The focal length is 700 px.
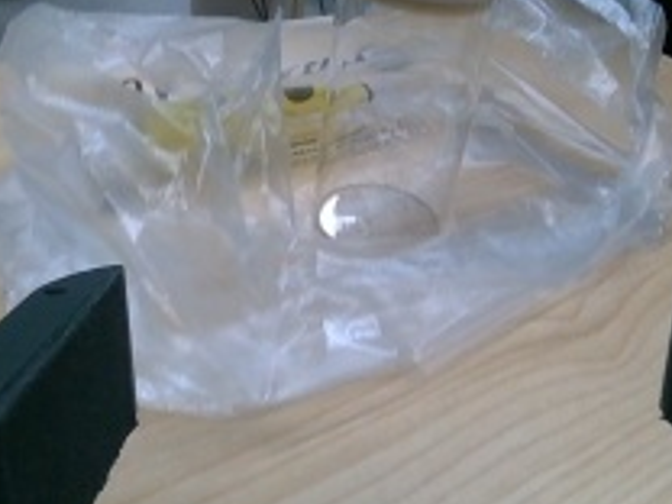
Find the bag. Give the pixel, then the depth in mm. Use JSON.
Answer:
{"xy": [172, 227], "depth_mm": 235}

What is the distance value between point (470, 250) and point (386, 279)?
0.04 m

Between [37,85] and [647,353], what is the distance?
0.26 m

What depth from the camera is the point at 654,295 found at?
1.051ft

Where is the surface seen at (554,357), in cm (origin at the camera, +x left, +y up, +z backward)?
(-8.7, -4.2, -27.9)

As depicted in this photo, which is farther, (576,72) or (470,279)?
(576,72)

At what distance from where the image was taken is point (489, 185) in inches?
14.73

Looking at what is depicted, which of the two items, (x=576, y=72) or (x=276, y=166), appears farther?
(x=576, y=72)

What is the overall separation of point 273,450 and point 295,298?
0.188 feet

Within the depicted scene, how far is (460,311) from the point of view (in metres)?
0.28

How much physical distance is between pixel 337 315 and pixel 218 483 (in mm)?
76

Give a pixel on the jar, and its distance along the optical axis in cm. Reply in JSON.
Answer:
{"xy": [399, 82], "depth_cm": 26.6}

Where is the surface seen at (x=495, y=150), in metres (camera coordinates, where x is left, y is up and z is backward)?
(-0.088, 0.056, -0.391)

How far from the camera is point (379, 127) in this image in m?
0.28

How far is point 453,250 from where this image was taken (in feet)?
1.00

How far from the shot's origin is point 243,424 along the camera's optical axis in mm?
233

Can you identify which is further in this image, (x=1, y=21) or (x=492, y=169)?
(x=1, y=21)

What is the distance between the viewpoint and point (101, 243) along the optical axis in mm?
248

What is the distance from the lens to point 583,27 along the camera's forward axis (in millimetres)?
328
